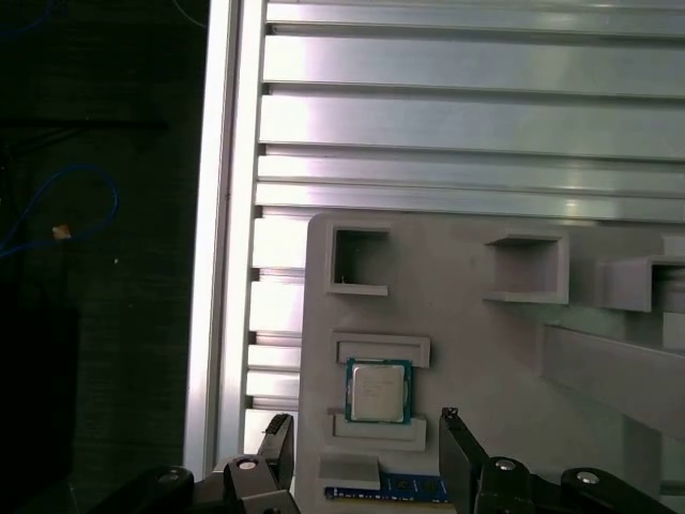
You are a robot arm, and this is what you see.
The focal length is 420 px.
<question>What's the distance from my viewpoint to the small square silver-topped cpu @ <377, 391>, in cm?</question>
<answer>24.2 centimetres</answer>
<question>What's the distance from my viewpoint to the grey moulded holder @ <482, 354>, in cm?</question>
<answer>25.5 centimetres</answer>
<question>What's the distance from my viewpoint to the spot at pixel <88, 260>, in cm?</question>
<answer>113.5 centimetres</answer>
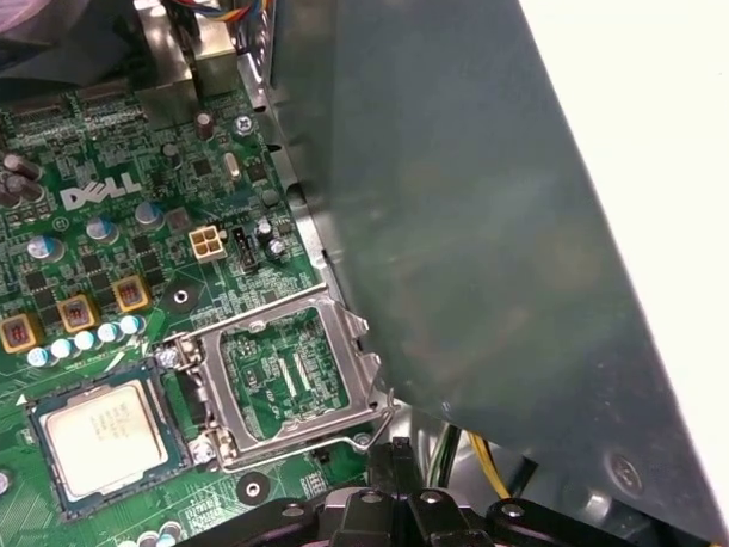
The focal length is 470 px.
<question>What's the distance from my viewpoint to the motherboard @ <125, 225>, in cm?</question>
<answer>17.2 centimetres</answer>
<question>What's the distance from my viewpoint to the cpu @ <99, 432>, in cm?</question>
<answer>15.5 centimetres</answer>
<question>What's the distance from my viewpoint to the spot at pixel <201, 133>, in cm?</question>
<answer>17.6 centimetres</answer>
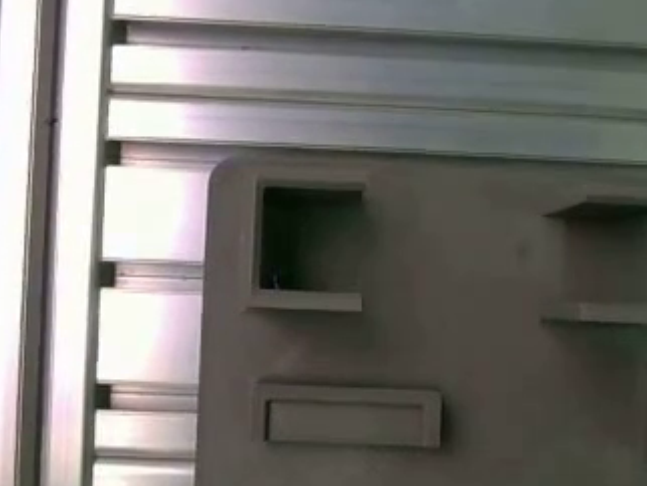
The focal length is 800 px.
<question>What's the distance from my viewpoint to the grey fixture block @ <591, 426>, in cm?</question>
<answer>25.4 centimetres</answer>
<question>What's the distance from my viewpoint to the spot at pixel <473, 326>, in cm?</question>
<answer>25.5 centimetres</answer>
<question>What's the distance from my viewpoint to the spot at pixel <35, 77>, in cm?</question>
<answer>26.2 centimetres</answer>
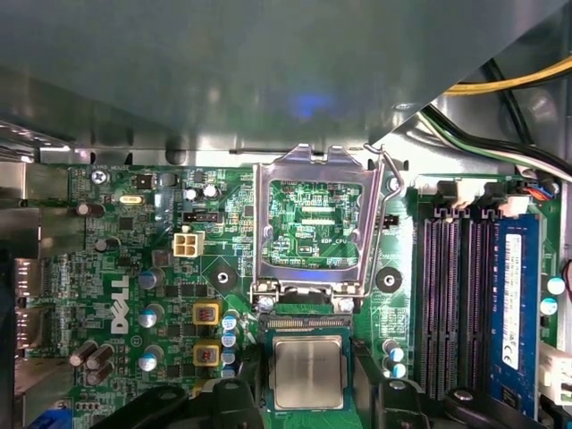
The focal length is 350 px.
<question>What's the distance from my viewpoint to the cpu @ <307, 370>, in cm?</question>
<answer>15.1 centimetres</answer>
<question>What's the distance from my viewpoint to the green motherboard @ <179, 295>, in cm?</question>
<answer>15.9 centimetres</answer>
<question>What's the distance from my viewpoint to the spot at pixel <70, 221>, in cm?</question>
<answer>14.8 centimetres</answer>
